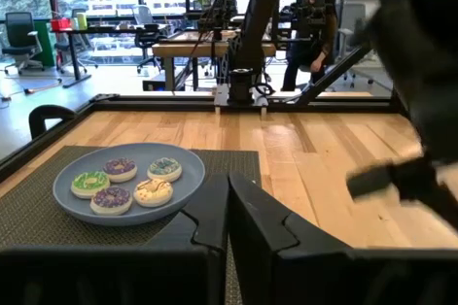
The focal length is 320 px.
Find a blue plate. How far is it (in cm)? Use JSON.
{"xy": [145, 152], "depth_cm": 50.9}
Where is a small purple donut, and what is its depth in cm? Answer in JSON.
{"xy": [119, 165], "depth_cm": 46.5}
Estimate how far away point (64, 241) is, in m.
0.340
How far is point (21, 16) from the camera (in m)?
4.069
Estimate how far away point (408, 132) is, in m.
0.613
